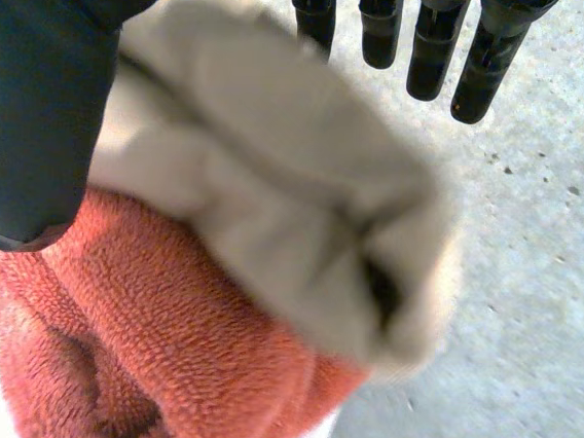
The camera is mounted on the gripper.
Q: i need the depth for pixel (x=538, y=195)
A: 46.8 cm
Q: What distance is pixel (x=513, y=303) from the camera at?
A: 49.1 cm
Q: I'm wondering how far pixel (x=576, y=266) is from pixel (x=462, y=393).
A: 21.2 cm
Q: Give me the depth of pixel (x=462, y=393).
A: 52.4 cm
